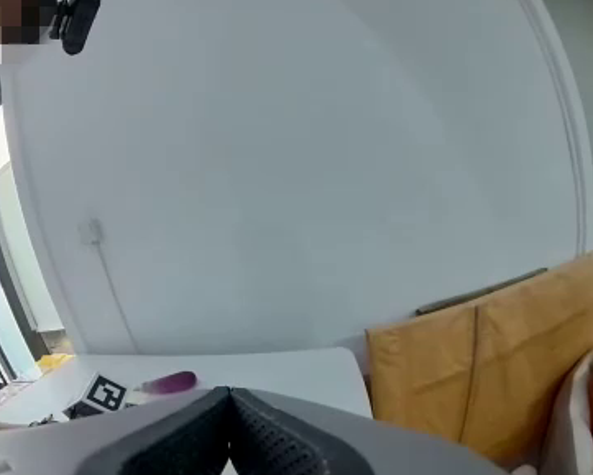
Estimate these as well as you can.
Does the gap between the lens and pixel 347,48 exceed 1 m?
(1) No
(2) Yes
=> 1
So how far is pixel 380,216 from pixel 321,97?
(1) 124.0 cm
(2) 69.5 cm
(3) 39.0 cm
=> 3
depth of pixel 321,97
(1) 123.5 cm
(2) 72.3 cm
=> 2
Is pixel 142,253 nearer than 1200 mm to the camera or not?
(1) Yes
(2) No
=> 1
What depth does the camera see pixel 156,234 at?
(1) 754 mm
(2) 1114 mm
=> 1
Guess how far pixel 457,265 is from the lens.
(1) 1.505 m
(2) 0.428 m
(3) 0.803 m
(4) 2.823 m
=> 3
